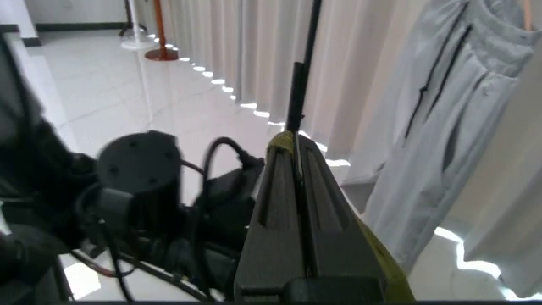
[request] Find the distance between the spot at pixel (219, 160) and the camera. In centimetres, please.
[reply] Around 148 centimetres.
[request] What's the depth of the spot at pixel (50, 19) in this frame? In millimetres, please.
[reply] Around 3046 millimetres.
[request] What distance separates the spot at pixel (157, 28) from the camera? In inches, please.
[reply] Around 103 inches.
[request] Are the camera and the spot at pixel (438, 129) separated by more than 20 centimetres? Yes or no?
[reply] Yes.
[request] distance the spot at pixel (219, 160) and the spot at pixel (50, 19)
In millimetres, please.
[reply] Around 3078 millimetres.
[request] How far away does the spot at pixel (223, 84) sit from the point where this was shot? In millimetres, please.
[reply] Around 2220 millimetres.
